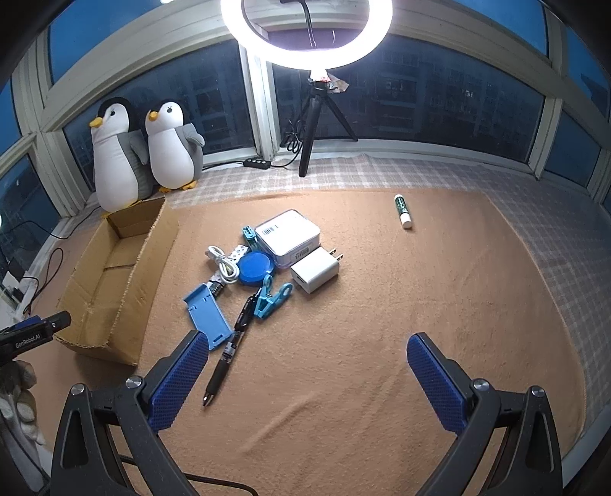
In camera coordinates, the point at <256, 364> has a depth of 21 cm.
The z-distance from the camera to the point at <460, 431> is 5 cm.
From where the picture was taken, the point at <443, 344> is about 21 cm away.
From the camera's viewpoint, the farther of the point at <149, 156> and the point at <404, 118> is the point at <404, 118>.
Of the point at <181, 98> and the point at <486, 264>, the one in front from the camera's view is the point at <486, 264>.
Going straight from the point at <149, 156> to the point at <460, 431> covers 65 cm.
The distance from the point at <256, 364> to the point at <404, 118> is 65 cm.
